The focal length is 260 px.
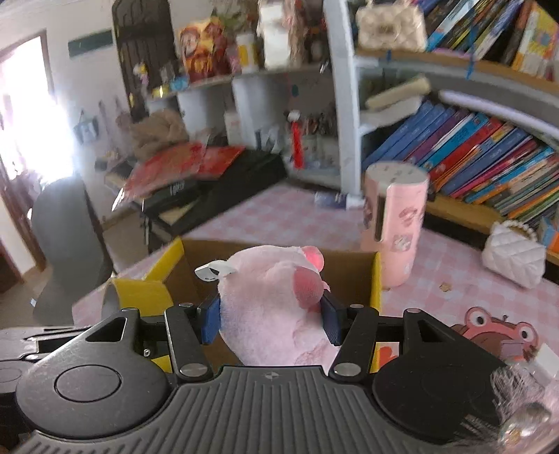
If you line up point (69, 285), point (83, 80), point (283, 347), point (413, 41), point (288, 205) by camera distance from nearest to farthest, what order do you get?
point (283, 347) → point (413, 41) → point (288, 205) → point (69, 285) → point (83, 80)

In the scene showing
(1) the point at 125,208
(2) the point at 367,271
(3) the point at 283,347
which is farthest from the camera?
(1) the point at 125,208

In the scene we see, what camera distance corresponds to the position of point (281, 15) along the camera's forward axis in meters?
0.379

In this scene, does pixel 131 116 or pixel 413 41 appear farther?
pixel 131 116

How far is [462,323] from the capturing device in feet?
0.871

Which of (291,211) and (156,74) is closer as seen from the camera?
(291,211)

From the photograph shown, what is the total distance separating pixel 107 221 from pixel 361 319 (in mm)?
2737

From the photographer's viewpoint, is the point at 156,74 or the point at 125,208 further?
the point at 125,208

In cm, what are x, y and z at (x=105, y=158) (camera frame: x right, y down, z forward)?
(-155.9, -69.4, 203.9)

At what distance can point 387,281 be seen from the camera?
339mm

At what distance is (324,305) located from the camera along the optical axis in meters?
0.110

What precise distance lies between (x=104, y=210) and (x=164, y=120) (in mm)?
1706

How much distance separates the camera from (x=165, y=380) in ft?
0.164

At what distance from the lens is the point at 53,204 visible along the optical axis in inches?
34.42

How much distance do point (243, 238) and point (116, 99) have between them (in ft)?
7.731

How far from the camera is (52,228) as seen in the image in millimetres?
900

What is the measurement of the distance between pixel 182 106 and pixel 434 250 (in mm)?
1054

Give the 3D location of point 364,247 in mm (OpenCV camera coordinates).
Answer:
(130, 21, 346)

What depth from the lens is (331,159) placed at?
72.6cm

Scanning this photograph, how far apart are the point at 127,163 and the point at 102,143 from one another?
133.0 centimetres

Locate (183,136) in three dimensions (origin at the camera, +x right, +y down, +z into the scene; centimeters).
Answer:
(-36.9, -40.8, 101.1)

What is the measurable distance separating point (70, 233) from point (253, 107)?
0.954 meters

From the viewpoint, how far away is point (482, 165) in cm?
36.8
